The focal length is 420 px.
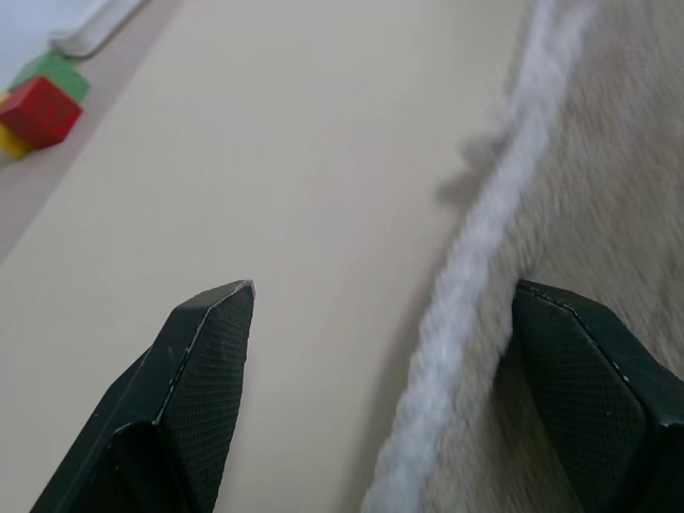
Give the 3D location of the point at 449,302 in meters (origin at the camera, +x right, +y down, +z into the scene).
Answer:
(0.023, 0.010, 0.090)

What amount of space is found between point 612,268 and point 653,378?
3.7cm

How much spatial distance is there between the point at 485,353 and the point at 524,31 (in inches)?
5.07

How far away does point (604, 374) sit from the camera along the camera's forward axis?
6.3 centimetres

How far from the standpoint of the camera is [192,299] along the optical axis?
0.272 feet

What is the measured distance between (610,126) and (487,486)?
91 millimetres

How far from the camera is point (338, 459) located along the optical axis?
104 millimetres

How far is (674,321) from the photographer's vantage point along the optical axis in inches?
3.25

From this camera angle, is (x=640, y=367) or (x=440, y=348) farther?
(x=440, y=348)

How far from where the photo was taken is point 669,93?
0.105 meters

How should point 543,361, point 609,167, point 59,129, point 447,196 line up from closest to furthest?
point 543,361
point 609,167
point 447,196
point 59,129

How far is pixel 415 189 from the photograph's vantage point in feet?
0.473

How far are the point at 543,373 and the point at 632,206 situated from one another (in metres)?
0.048

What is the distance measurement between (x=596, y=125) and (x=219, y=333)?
0.341ft

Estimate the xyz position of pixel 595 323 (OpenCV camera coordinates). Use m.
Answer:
(0.043, 0.011, 0.070)

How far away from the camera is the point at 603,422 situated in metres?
0.064

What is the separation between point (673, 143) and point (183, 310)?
0.115 meters

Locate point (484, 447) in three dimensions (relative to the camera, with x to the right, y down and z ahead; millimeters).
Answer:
(27, 36, 78)

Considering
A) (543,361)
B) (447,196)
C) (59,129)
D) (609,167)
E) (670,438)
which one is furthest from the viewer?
(59,129)

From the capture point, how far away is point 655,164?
0.318 ft

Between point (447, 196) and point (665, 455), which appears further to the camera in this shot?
point (447, 196)

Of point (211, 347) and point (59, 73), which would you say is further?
point (59, 73)

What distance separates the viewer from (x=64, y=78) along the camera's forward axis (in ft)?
1.221
